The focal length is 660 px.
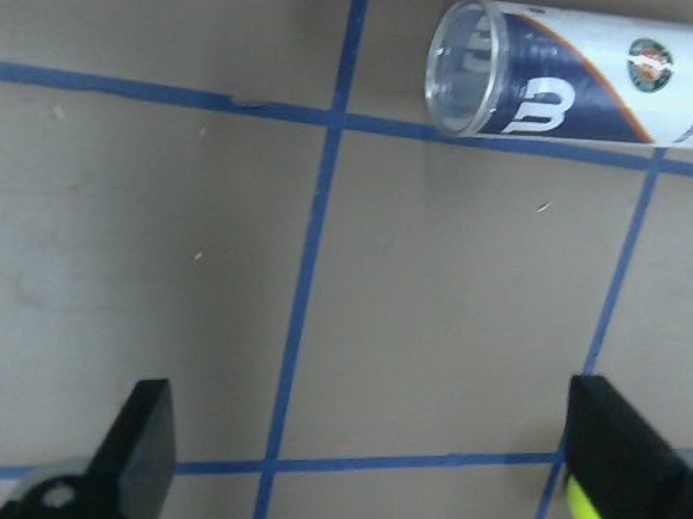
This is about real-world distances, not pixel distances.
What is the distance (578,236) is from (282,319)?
0.715 ft

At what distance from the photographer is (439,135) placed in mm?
413

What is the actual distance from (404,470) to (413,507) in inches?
1.41

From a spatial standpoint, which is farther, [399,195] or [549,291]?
[549,291]

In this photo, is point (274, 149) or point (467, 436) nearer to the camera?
point (274, 149)

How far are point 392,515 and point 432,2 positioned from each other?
36.7 cm

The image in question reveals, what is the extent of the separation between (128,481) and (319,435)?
35.9cm

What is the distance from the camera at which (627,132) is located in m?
0.375

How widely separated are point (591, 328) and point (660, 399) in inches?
4.20

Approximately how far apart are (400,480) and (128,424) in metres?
0.405

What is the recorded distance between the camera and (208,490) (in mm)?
449

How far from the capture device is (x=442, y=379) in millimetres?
478

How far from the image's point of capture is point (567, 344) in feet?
1.648

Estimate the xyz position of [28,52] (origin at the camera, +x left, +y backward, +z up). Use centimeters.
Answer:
(16.4, -32.8, 10.7)

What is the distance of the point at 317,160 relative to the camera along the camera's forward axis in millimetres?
394

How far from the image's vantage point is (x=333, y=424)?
0.462m

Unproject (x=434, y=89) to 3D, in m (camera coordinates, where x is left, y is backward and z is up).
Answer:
(-0.053, -0.398, 0.104)

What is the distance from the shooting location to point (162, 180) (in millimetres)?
370

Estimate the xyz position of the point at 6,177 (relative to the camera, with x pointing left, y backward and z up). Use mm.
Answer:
(183, -345, 44)

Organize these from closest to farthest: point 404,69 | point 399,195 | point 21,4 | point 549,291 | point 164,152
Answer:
1. point 21,4
2. point 164,152
3. point 404,69
4. point 399,195
5. point 549,291

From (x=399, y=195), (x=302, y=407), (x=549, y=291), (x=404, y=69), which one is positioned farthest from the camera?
(x=549, y=291)

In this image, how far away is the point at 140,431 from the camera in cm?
12.1

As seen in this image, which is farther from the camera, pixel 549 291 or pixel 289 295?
pixel 549 291
